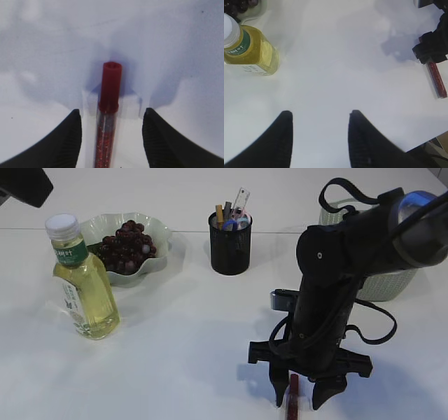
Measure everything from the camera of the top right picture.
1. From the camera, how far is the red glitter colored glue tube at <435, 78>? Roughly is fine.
433 mm
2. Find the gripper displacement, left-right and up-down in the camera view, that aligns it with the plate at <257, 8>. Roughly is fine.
Left: 126 mm; up: 27 mm
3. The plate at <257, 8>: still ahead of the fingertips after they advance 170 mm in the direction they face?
Yes
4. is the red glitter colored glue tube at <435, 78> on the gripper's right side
Yes
